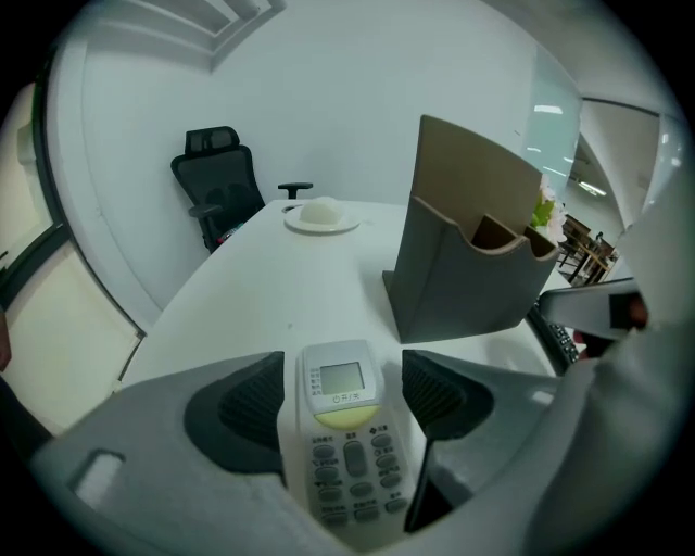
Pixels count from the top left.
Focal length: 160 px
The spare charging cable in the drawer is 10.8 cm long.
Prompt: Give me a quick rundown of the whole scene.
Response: A gripper is reaching over a white table in a room with pale walls, with a remote control between its jaws. A dark organizer box stands on the right of the table, and a white rounded item sits on a plate farther back. There's a black mesh office chair at the far left end, and glass and another furnished area are visible on the right.

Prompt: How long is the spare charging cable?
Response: The spare charging cable is 10.8 cm long.

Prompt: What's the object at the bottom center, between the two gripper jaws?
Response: It's a white remote control with a small display and grey buttons.

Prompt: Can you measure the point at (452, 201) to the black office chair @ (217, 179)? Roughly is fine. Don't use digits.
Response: One thousand one hundred seventy millimetres.

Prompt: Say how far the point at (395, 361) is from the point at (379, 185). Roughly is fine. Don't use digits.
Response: One thousand one hundred seventy-five millimetres.

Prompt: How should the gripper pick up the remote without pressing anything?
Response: Grip it lightly by its long side edges and keep the jaws off the buttons and screen.

